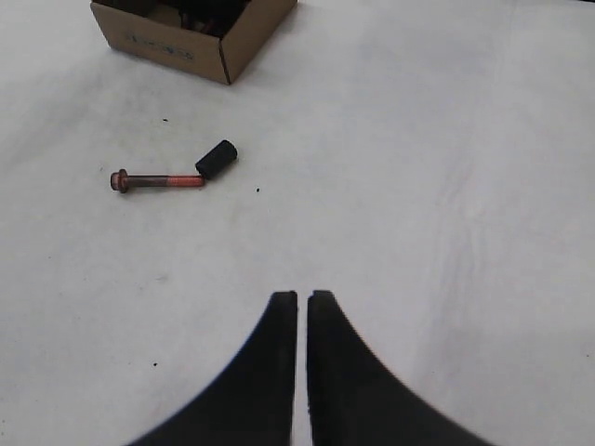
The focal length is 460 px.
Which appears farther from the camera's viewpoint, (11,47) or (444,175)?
(11,47)

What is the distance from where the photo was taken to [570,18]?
46.2 centimetres

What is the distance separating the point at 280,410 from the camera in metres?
0.068

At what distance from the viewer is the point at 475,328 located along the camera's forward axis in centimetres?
30.4

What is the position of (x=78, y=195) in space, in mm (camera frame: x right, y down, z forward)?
(-184, -6, 378)

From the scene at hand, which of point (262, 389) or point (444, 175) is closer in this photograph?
point (262, 389)

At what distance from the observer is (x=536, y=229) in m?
0.340

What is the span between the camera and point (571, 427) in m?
0.270

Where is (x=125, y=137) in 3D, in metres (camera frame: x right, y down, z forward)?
(-0.157, -0.058, 0.409)

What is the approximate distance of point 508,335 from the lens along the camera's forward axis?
300 mm

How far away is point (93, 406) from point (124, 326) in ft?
0.169

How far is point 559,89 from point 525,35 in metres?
0.075

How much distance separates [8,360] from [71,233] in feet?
0.320

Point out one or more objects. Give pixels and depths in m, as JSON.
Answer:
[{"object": "bolt", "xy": [157, 179], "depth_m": 0.371}]

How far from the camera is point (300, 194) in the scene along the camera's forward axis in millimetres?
368

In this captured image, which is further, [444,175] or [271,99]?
[271,99]

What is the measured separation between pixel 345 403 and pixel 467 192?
1.042ft

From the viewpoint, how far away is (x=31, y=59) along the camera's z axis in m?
0.475
